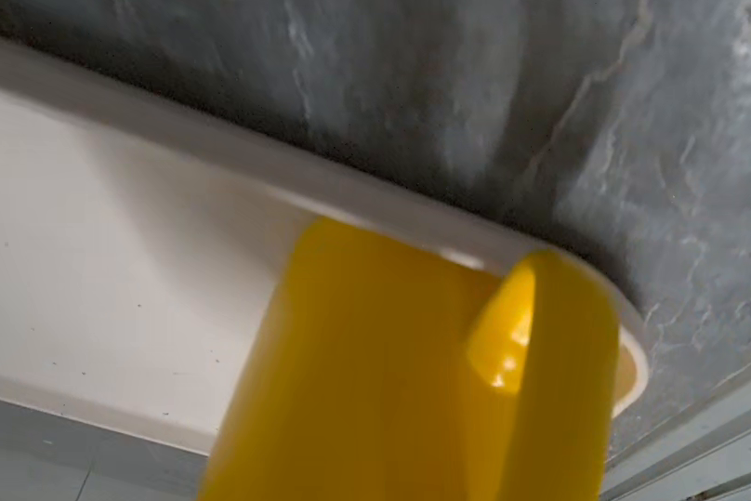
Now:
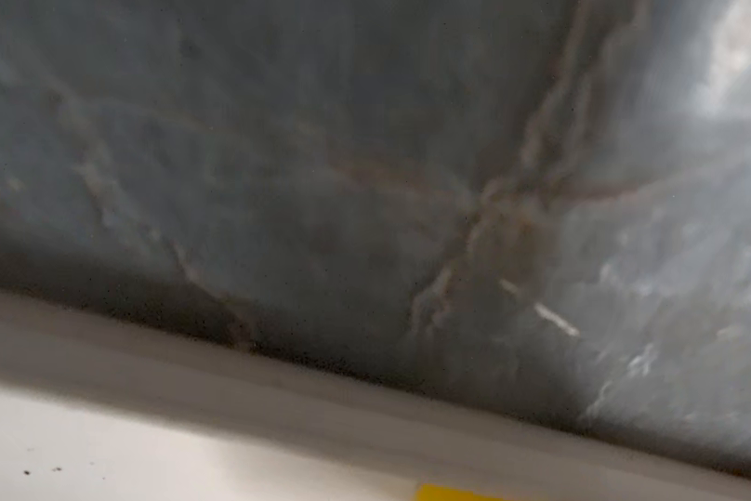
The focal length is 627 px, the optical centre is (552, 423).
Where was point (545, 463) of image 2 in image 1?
[256, 152]
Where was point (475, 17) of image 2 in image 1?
out of view
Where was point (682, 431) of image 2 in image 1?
[393, 145]
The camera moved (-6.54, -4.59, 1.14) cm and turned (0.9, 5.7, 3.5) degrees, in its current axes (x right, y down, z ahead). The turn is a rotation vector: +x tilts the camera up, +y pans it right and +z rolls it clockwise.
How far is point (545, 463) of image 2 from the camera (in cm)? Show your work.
Same point in image 1: (256, 152)
Lens distortion: small, but non-square pixels can throw off triangulation
Depth ~ 9.6 cm
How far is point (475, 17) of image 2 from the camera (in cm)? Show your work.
Same point in image 1: out of view, so can't triangulate
Depth ~ 4.3 cm
